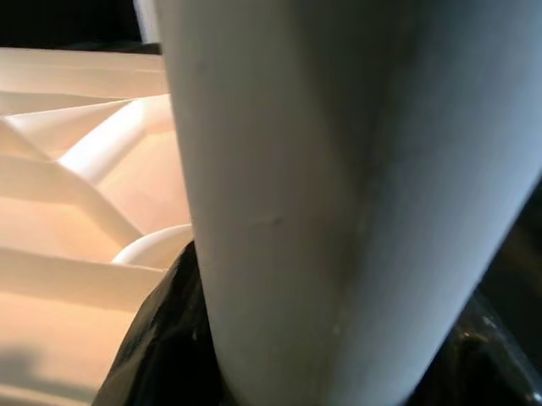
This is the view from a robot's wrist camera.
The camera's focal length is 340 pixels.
I want to know how far the leg at column 340, row 194 is from the camera. (Unit: m) Just the number.
0.05

Tell me: pixel column 181, row 334 or pixel column 394, row 35, which is nearer the camera?
pixel column 394, row 35

How far into the scene is pixel column 353, row 111, counting from the camera in m? Just the number.
0.04

Estimate the camera's range to pixel column 364, row 223. (Unit: m) Just the number.
0.05

Report the depth value at pixel column 246, row 117. (Unit: m) Just the number.
0.05

Determine whether pixel column 412, row 37 is located at a distance greater than 0.08 m from the camera. (yes/no)
no

